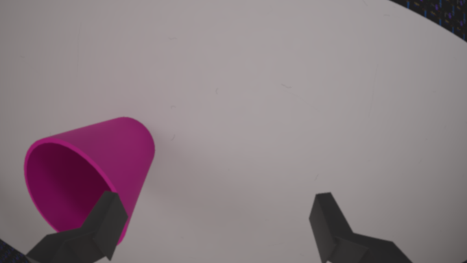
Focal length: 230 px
How far is pixel (163, 252) displaced sideways from the gripper fingers?
0.082 m to the left
How much should the end effector move right or left, up or down, and forward or back to get to pixel (17, 87)?
0.260 m to the left, 0.021 m up, 0.125 m forward
sideways offset pixel (155, 178) vs gripper
0.072 m to the left
Is the cup still farther away than 0.09 m along the line the tool tip is pointing?
No
Ignoring left-right and up-down, how far ahead of the fingers along the tool axis is pixel (163, 252)?
0.083 m
What's the left-right separation from the fingertips to the cup?
0.127 m to the left
How far away along the pointing direction is pixel (155, 178) from the gripper fingertips?
0.107 m
